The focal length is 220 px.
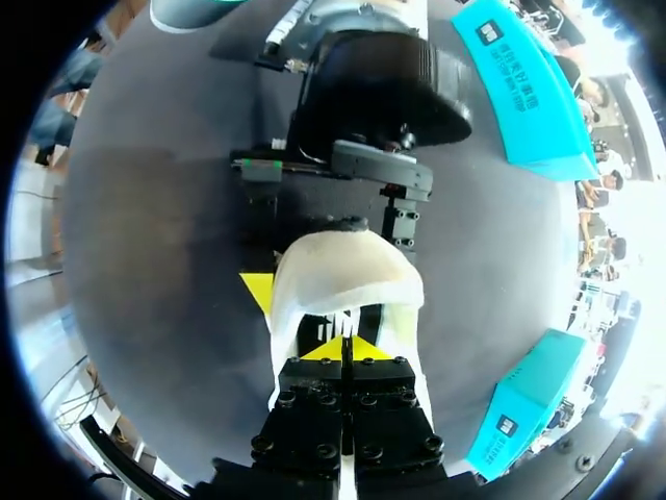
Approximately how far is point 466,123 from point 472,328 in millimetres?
277

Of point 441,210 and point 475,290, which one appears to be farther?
point 475,290

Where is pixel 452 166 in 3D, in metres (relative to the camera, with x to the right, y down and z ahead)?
(0.121, -0.105, 0.219)

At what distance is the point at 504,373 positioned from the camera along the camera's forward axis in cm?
31.8

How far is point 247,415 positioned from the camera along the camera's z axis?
0.561 ft

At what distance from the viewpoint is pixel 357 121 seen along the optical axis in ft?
0.265

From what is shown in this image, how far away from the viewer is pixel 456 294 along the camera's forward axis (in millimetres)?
237

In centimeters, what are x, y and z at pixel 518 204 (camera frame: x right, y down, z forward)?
(28.1, -8.5, 27.3)

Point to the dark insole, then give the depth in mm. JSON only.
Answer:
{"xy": [325, 326], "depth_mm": 139}

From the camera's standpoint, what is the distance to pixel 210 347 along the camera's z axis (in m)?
0.157

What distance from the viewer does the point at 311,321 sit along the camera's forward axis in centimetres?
13.8

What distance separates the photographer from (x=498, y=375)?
12.23 inches

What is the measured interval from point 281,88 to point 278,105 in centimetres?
2.3

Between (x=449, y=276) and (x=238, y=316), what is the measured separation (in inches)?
8.62

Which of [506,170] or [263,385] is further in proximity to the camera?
[506,170]

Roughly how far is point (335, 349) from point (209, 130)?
0.647 ft

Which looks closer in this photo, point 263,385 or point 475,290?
point 263,385

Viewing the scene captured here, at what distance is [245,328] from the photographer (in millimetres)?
167
